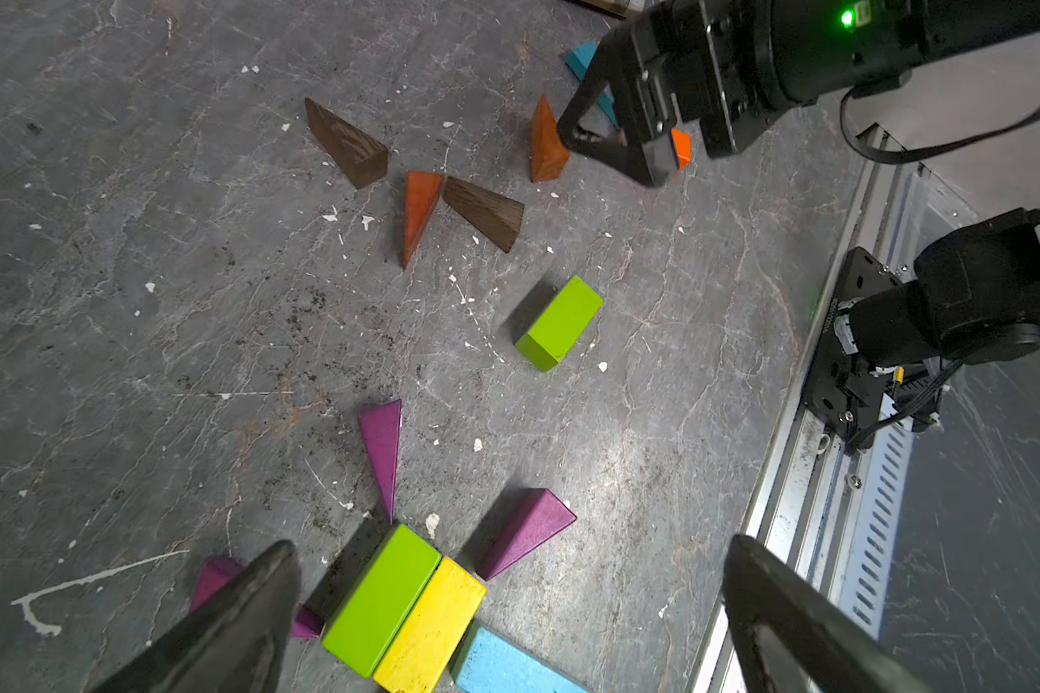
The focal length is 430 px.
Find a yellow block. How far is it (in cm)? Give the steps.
Pixel: (413, 663)
Opposite edges: (406, 619), (455, 648)
Apparent span = √((455 − 406)² + (648 − 619)²) = 57 px
True span ≈ 2.9 cm
Depth = focal length × true span ÷ apparent span = 430 × 2.9 ÷ 57 = 21.9 cm
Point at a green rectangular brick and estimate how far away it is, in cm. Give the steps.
Pixel: (379, 602)
Opposite edges: (355, 584), (407, 615)
Apparent span = √((407 − 355)² + (615 − 584)²) = 61 px
True span ≈ 3.0 cm
Depth = focal length × true span ÷ apparent span = 430 × 3.0 ÷ 61 = 21.1 cm
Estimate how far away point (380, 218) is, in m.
0.312
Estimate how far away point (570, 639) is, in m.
0.263
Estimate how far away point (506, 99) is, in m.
0.384
